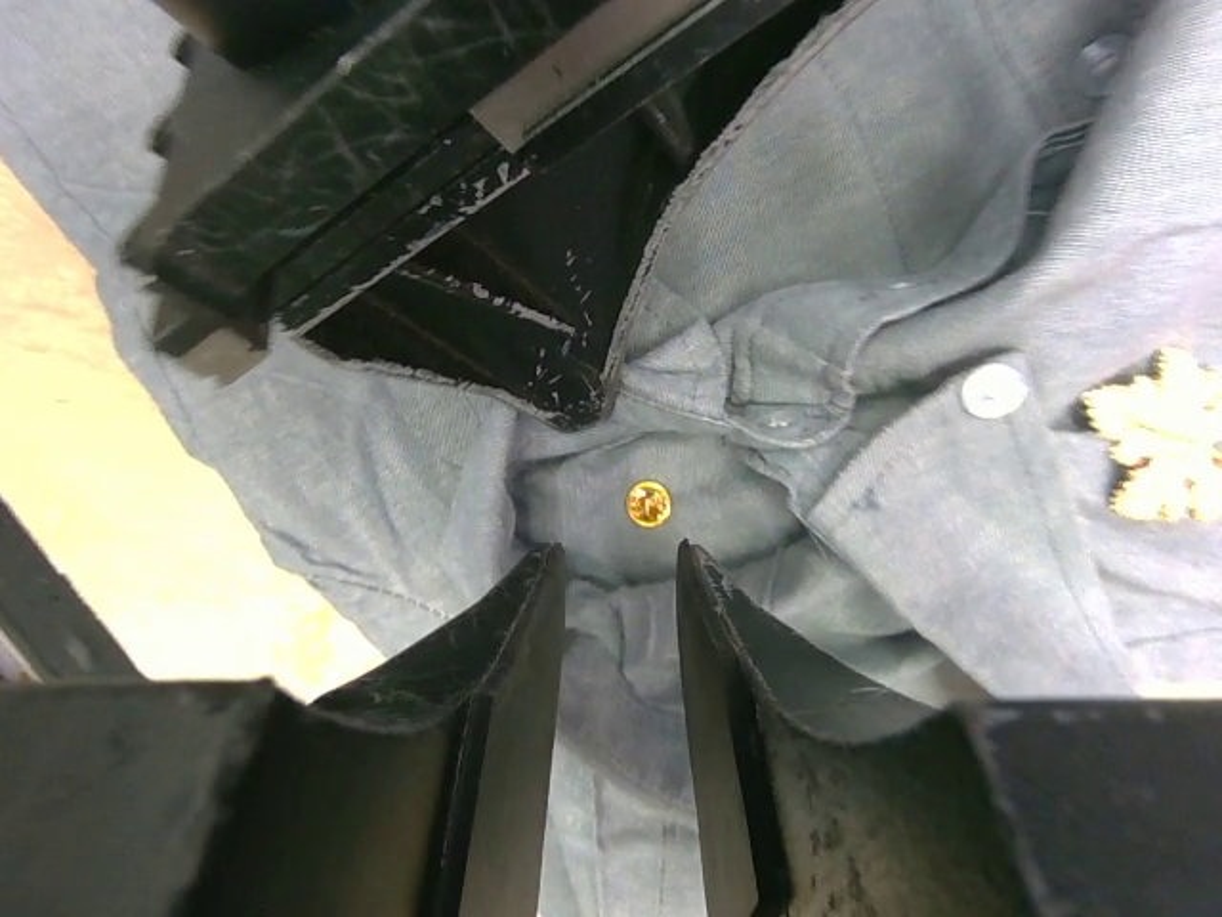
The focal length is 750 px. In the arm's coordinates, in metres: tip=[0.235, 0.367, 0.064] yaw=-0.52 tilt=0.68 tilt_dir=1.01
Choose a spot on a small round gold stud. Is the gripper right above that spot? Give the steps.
Small round gold stud: pixel (650, 505)
Going straight down, the gripper lands at: (615, 509)
Offset right in the picture ≈ 0.008 m
Offset up in the picture ≈ 0.001 m
Picture right, in the arm's axes = (cos(yaw), sin(yaw)) = (cos(-0.52), sin(-0.52)) = (0.868, -0.497)
Picture up, in the arm's axes = (-sin(yaw), cos(yaw)) = (0.497, 0.868)
Move = offset right × picture right + offset up × picture up = 0.008 × (0.868, -0.497) + 0.001 × (0.497, 0.868) = (0.007, -0.003) m
New position = tip + move = (0.235, 0.367) + (0.007, -0.003) = (0.242, 0.364) m
Distance to move = √(0.007² + (-0.003)²) = 0.008 m
Lined up (within 0.02 m)? 0.008 < 0.02, so yes
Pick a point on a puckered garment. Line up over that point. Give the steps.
Puckered garment: pixel (917, 191)
Going straight down, the gripper lands at: (615, 509)
Offset right in the picture ≈ 0.071 m
Offset up in the picture ≈ 0.076 m
Picture right, in the arm's axes = (cos(yaw), sin(yaw)) = (cos(-0.52), sin(-0.52)) = (0.868, -0.497)
Picture up, in the arm's axes = (-sin(yaw), cos(yaw)) = (0.497, 0.868)
Move = offset right × picture right + offset up × picture up = 0.071 × (0.868, -0.497) + 0.076 × (0.497, 0.868) = (0.099, 0.031) m
New position = tip + move = (0.235, 0.367) + (0.099, 0.031) = (0.334, 0.398) m
Distance to move = √(0.099² + 0.031²) = 0.104 m
Lined up before moving (within 0.02 m)? 0.104 ≥ 0.02, so no
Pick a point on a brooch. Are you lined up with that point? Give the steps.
Brooch: pixel (1156, 459)
Going straight down, the gripper lands at: (615, 509)
Offset right in the picture ≈ 0.125 m
Offset up in the picture ≈ 0.016 m
Picture right, in the arm's axes = (cos(yaw), sin(yaw)) = (cos(-0.52), sin(-0.52)) = (0.868, -0.497)
Picture up, in the arm's axes = (-sin(yaw), cos(yaw)) = (0.497, 0.868)
Move = offset right × picture right + offset up × picture up = 0.125 × (0.868, -0.497) + 0.016 × (0.497, 0.868) = (0.116, -0.048) m
New position = tip + move = (0.235, 0.367) + (0.116, -0.048) = (0.351, 0.319) m
Distance to move = √(0.116² + (-0.048)²) = 0.126 m
Lined up (within 0.02 m)? 0.126 ≥ 0.02, so no
